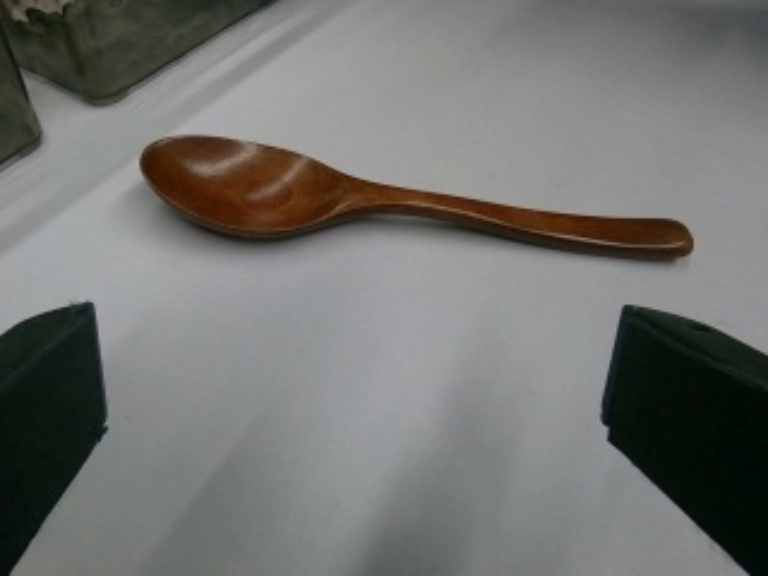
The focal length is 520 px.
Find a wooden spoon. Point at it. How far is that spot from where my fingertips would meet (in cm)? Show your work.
Where the fingertips would meet: pixel (351, 322), depth: about 11.4 cm
Wooden spoon: pixel (375, 200), depth: about 16.9 cm
Ahead = object depth - fingertip depth = 16.9 - 11.4 = 5.5 cm
Right of the fingertips: about 1.3 cm
Down from the fingertips: about -3.6 cm
Straight-line distance = sqrt(ahead^2 + right^2 + down^2) = sqrt(5.5^2 + 1.3^2 + (-3.6)^2) = 6.7 cm
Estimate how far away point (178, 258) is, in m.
0.165
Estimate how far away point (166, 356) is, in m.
0.143
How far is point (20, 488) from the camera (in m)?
0.064
